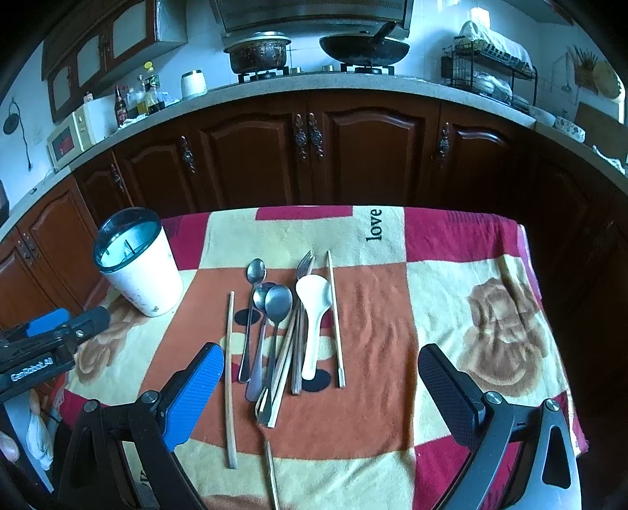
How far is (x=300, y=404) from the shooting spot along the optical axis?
0.749ft

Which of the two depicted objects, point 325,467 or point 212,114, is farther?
point 212,114

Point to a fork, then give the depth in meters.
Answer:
(303, 267), 0.357 meters

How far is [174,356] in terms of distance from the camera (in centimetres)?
27.1

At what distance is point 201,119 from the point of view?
585mm

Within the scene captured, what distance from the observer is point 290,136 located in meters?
0.64

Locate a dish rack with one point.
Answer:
(486, 71)

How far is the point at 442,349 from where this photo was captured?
0.838ft

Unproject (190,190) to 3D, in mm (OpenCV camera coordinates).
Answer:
(-472, -332, 782)

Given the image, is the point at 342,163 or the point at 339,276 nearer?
the point at 339,276

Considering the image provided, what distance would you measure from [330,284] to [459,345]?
0.633 feet

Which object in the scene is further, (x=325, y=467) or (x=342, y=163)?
(x=342, y=163)

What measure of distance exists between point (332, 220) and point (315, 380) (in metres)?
0.24

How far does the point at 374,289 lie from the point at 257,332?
168 mm

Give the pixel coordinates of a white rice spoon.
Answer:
(314,309)

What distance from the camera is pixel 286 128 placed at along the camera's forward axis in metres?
0.62

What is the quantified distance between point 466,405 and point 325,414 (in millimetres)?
187

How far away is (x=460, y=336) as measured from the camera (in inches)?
10.37

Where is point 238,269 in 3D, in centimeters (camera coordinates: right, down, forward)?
(-12.5, -1.5, 37.5)

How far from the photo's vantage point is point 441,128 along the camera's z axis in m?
0.56
